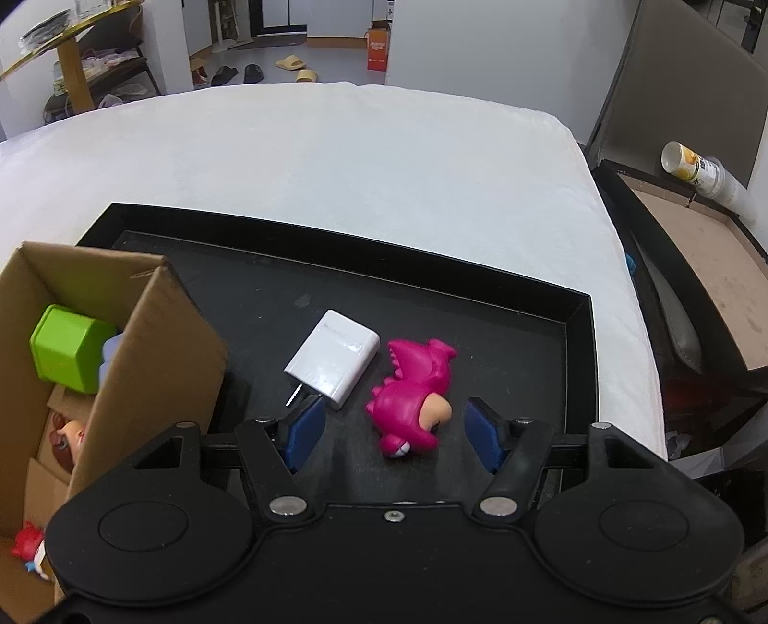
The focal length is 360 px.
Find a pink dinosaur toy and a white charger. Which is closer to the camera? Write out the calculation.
Pink dinosaur toy: pixel (413, 399), depth: about 17.8 cm
White charger: pixel (334, 360), depth: about 19.8 cm
Depths: 17.8 < 19.8
Closer: pink dinosaur toy
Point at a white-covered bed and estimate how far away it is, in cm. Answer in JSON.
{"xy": [336, 159], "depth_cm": 35.8}
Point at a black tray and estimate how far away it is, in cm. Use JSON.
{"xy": [528, 346], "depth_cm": 23.4}
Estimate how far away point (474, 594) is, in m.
0.037
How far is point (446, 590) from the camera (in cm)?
3.9
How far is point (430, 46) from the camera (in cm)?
114.6
